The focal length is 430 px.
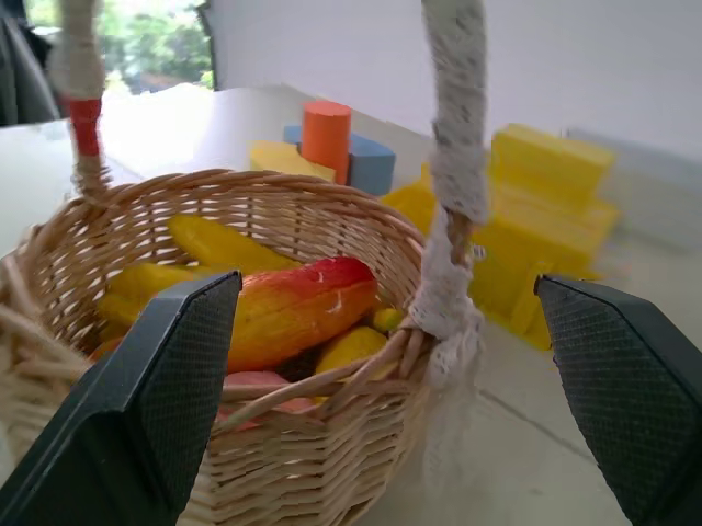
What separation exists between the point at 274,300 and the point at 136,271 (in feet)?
0.267

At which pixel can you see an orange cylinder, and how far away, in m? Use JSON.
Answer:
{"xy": [327, 136], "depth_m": 0.426}

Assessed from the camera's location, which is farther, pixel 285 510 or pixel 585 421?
pixel 285 510

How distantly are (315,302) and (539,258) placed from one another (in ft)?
0.571

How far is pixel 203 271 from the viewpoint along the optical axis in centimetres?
25.6

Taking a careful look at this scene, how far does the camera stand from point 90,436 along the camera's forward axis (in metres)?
0.055

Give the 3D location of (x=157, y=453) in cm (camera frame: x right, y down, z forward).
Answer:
(-2.7, 2.8, 6.2)

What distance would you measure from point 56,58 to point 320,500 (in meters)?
0.209

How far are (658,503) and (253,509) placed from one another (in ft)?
0.382

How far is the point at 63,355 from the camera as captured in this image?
0.435 ft

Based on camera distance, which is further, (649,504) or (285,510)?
(285,510)

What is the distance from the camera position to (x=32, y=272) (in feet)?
0.597

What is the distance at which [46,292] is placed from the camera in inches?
7.81

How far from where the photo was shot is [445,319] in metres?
0.142

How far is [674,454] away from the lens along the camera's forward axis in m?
0.060

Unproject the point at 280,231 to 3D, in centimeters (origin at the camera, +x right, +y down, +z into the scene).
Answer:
(-4.4, -2.0, 29.2)

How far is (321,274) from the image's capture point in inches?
9.58

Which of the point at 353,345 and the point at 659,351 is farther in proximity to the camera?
the point at 353,345
